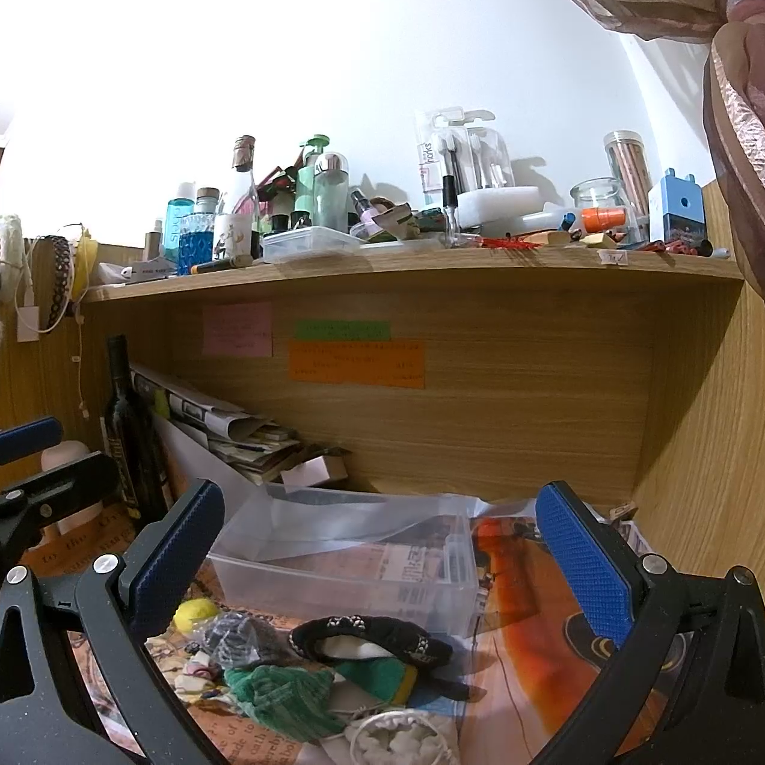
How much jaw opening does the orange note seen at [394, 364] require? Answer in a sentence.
The width of the orange note seen at [394, 364] is 6.0 cm.

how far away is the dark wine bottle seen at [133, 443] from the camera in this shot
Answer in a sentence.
The estimated depth of the dark wine bottle seen at [133, 443] from the camera is 40.1 cm.

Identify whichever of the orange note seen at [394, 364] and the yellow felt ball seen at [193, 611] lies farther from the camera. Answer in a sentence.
When the orange note seen at [394, 364] and the yellow felt ball seen at [193, 611] are compared by camera distance, the farther is the orange note.

